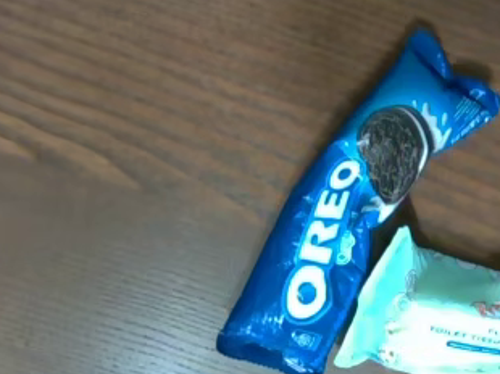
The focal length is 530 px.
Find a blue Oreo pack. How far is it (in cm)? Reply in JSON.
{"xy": [428, 105], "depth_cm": 26.2}
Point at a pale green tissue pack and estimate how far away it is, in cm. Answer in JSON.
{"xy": [468, 326], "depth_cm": 26.1}
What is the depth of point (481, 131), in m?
0.292
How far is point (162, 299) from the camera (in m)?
0.295
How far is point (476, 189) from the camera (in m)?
0.294
